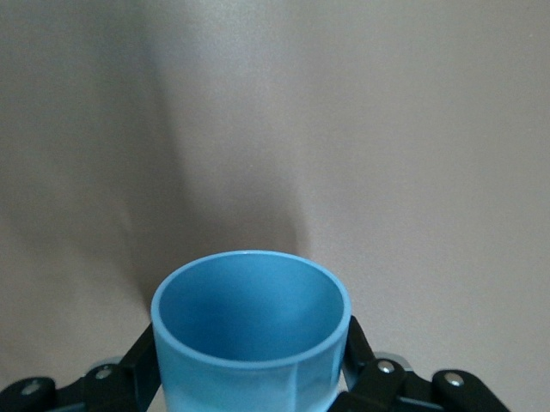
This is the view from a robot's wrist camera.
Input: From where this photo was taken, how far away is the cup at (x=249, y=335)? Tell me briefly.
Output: Somewhere near 6.5 inches.
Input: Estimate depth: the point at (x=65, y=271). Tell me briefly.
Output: 6.4 inches, roughly.
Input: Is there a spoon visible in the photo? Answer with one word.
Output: No
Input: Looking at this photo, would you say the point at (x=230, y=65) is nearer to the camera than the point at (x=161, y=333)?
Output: no
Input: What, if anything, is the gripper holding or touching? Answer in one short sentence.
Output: The gripper is holding a blue cup between its black fingers.
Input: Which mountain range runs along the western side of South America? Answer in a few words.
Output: The Andes
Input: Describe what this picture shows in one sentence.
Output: A blue cup sits between the black fingers of a gripper, with a plain greyish surface and a soft shadow behind it.
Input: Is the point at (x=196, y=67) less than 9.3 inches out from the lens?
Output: yes
